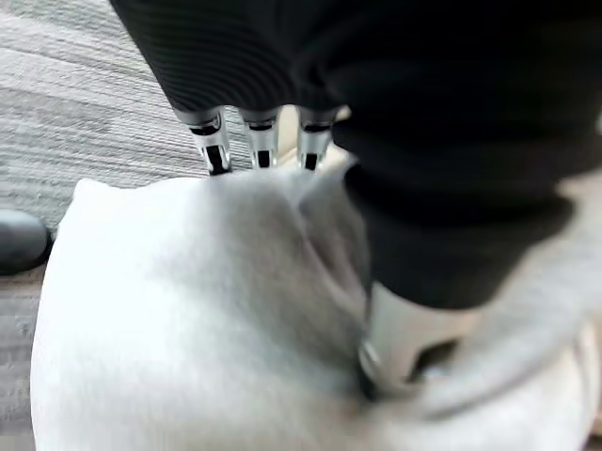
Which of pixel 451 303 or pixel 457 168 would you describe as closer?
pixel 457 168

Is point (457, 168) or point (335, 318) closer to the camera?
point (457, 168)

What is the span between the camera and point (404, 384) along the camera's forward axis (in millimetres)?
116

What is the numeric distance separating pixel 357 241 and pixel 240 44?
2.79 inches

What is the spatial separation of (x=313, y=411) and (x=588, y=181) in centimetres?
14.8

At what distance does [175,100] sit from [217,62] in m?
0.031

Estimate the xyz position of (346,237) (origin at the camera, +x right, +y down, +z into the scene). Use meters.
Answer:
(0.015, -0.002, 0.111)

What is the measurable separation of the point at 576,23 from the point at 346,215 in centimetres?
7.9

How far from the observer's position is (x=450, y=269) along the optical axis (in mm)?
65

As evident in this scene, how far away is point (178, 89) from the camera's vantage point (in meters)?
0.088

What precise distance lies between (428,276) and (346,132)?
3.8cm

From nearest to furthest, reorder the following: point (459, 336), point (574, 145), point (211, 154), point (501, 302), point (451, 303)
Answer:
point (574, 145), point (451, 303), point (459, 336), point (501, 302), point (211, 154)

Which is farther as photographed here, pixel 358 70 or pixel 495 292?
pixel 495 292

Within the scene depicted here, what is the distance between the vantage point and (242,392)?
102 millimetres

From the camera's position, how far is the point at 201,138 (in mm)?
143

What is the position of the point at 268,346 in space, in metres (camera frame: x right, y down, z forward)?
(-0.014, 0.038, 0.109)

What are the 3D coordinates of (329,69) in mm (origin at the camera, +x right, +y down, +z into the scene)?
(4, -32, 55)

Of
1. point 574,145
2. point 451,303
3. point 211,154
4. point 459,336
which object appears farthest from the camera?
point 211,154

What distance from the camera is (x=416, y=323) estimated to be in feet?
0.284

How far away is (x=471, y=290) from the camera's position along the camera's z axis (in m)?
0.071

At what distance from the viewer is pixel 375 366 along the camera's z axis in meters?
0.110

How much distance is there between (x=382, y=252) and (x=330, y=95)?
3.8cm

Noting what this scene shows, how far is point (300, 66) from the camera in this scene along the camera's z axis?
2.37 inches
